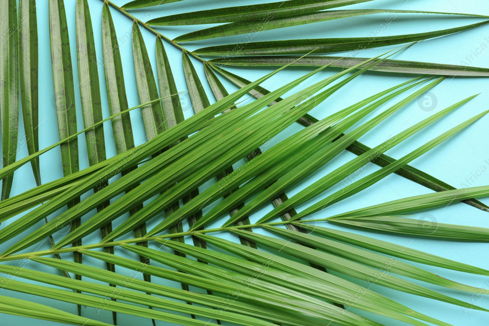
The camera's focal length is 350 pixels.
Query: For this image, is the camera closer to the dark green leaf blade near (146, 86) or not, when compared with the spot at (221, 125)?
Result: No.
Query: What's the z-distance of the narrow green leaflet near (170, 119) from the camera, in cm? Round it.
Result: Roughly 33 centimetres.
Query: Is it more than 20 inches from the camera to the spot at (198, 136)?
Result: No.
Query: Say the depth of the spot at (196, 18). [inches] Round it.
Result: Roughly 13 inches.
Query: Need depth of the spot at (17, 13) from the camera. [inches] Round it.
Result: Roughly 13 inches.
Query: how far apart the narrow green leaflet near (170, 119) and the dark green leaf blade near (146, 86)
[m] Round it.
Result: Roughly 0.04 metres.
